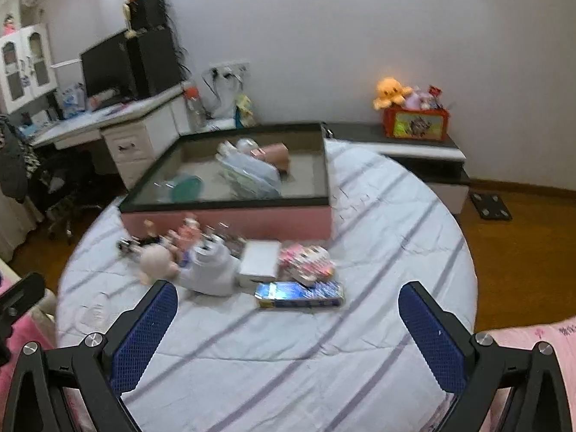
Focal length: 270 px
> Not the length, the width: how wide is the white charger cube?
3.9 centimeters
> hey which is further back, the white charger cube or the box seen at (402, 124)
the box
